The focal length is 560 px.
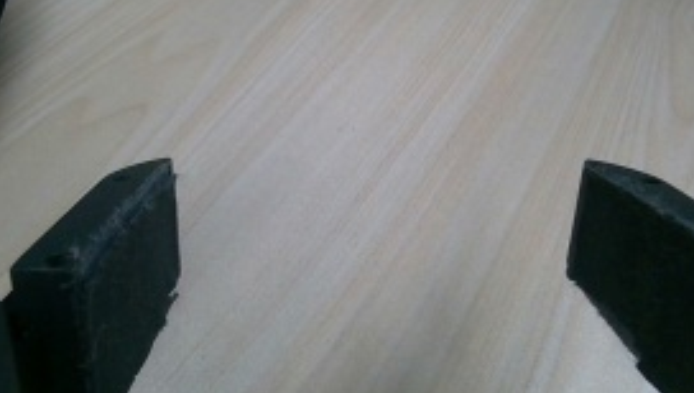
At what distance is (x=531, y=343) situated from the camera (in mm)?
155

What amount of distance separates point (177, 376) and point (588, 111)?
0.533 ft

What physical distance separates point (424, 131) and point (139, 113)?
0.102m

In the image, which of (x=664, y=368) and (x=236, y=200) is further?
(x=236, y=200)

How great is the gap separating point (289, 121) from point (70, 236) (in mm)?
130

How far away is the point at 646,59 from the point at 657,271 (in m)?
0.167

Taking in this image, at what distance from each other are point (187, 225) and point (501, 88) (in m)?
0.123

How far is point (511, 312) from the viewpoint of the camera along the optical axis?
16.0 cm

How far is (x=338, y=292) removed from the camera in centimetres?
16.2

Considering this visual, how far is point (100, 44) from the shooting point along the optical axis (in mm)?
214

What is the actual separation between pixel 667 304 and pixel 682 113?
151mm

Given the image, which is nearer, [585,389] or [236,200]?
[585,389]

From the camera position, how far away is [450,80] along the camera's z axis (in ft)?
0.682

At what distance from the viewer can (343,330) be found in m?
0.156

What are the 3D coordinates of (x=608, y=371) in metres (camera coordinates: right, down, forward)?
(0.069, 0.046, 0.152)

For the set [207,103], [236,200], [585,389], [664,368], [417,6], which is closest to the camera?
[664,368]

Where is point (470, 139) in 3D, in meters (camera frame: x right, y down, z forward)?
(0.043, -0.020, 0.193)

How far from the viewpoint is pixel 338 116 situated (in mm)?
197

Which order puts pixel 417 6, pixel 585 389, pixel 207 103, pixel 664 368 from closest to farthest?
pixel 664 368
pixel 585 389
pixel 207 103
pixel 417 6

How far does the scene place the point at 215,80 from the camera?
205mm

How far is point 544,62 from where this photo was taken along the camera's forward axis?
0.214 m

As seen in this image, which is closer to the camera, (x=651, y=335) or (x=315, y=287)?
(x=651, y=335)

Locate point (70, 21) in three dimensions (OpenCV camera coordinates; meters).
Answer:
(-0.115, -0.073, 0.221)
